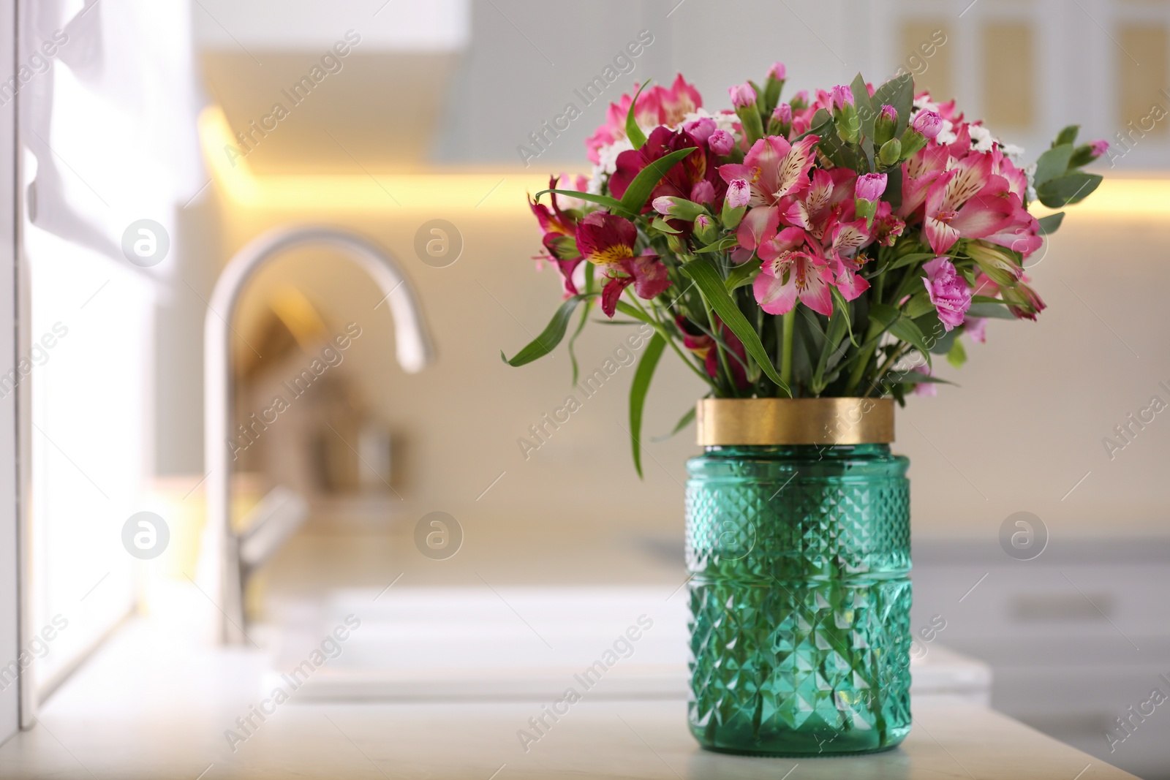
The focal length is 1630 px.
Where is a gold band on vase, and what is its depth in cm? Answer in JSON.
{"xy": [793, 421], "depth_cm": 96.4}
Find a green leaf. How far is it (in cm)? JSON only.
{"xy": [640, 394], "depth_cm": 104.5}
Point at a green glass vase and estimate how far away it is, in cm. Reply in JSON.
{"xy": [799, 599], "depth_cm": 95.4}
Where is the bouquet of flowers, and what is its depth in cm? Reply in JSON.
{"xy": [799, 236], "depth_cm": 90.8}
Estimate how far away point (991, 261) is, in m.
0.925
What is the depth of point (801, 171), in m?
0.901
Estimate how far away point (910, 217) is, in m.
0.936
